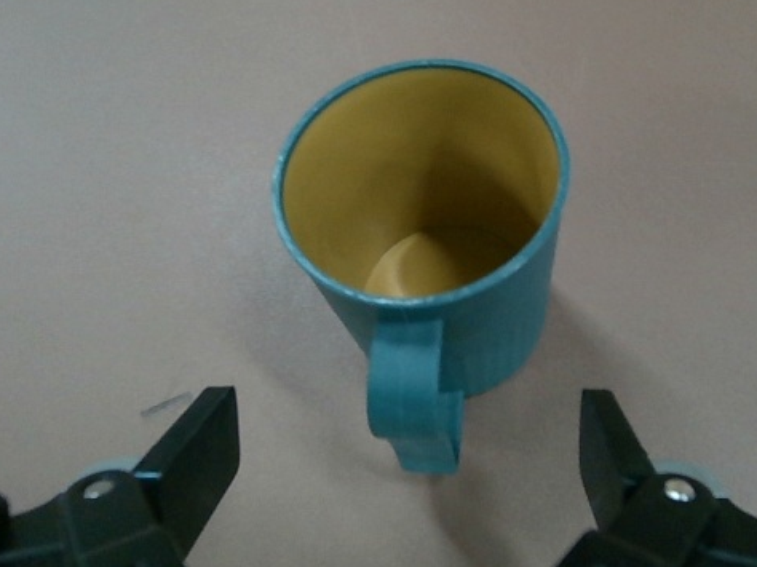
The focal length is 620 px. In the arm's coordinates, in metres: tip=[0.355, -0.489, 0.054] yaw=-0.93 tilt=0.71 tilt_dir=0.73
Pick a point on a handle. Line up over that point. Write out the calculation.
Handle: pixel (419, 417)
Where the gripper would land: (408, 427)
Offset right in the picture ≈ 0.005 m
Offset up in the picture ≈ -0.001 m
Picture right, in the arm's axes = (cos(yaw), sin(yaw)) = (cos(-0.93), sin(-0.93)) = (0.598, -0.802)
Picture up, in the arm's axes = (-sin(yaw), cos(yaw)) = (0.802, 0.598)
Move = offset right · picture right + offset up · picture up = 0.005 · (0.598, -0.802) + (-0.001) · (0.802, 0.598) = (0.002, -0.005) m
New position = tip + move = (0.355, -0.489) + (0.002, -0.005) = (0.357, -0.494) m
Distance to move = √(0.002² + (-0.005)²) = 0.005 m
Lined up already (within 0.02 m)? 0.005 < 0.02, so yes
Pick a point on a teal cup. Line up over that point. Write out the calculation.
Teal cup: pixel (419, 182)
Where the gripper would land: (408, 427)
Offset right in the picture ≈ -0.001 m
Offset up in the picture ≈ 0.098 m
Picture right, in the arm's axes = (cos(yaw), sin(yaw)) = (cos(-0.93), sin(-0.93)) = (0.598, -0.802)
Picture up, in the arm's axes = (-sin(yaw), cos(yaw)) = (0.802, 0.598)
Move = offset right · picture right + offset up · picture up = -0.001 · (0.598, -0.802) + 0.098 · (0.802, 0.598) = (0.078, 0.059) m
New position = tip + move = (0.355, -0.489) + (0.078, 0.059) = (0.433, -0.430) m
Distance to move = √(0.078² + 0.059²) = 0.098 m
Lined up already (within 0.02 m)? 0.098 ≥ 0.02, so no
